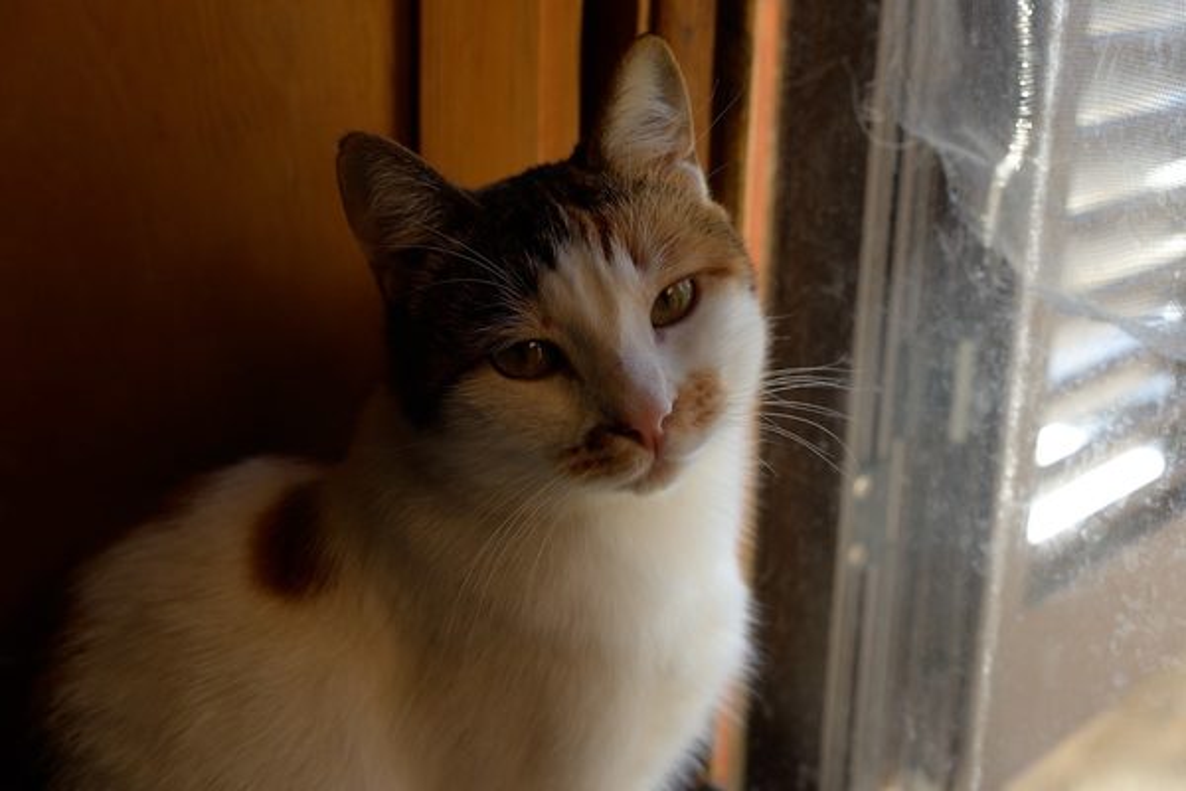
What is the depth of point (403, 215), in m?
0.488
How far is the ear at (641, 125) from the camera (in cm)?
50.5
